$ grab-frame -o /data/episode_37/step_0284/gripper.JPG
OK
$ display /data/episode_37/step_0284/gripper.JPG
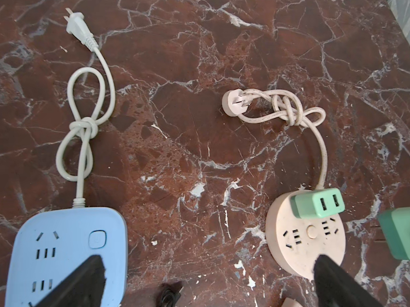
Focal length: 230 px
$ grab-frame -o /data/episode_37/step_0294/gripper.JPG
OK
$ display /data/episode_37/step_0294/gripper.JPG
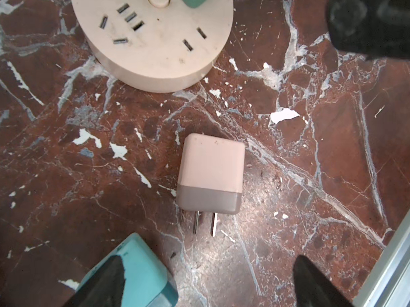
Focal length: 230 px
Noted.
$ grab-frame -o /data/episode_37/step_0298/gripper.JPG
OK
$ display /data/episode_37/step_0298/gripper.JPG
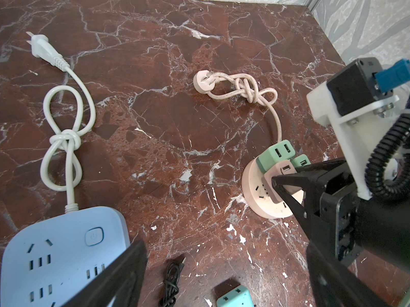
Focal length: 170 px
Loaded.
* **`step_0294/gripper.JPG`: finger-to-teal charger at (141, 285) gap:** 5.7 cm
